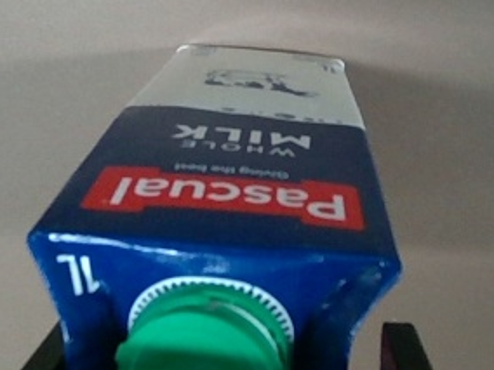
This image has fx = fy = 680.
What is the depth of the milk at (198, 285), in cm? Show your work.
True size ≈ 6.4 cm
Edges: (47, 285), (393, 285)
Apparent size = 393 - 47 = 346 px
Depth = focal length * true size / apparent size = 680 * 6.4 / 346 = 12.6 cm
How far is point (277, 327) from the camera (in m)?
0.122
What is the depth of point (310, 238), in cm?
12.8
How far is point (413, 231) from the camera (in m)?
0.331
